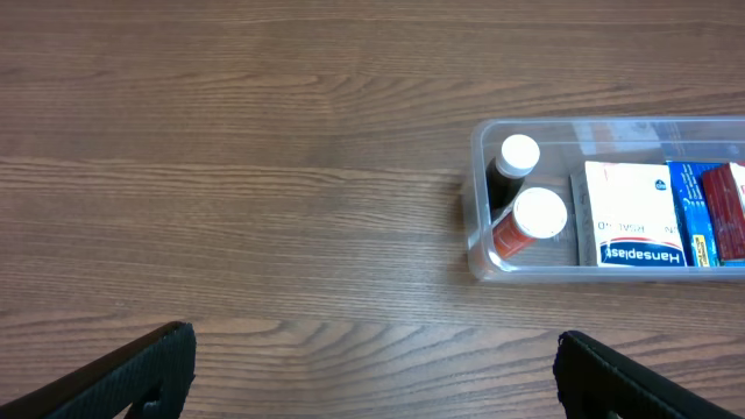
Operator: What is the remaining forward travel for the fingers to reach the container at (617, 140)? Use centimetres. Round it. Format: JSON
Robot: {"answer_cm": 26}
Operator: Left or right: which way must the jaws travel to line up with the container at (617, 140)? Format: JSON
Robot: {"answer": "right"}
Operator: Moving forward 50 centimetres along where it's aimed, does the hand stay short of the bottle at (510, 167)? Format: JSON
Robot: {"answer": false}
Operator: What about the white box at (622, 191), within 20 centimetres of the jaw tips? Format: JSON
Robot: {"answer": false}
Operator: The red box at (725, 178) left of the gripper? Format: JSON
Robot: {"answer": false}
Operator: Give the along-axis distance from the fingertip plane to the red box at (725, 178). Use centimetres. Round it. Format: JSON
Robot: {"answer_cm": 25}
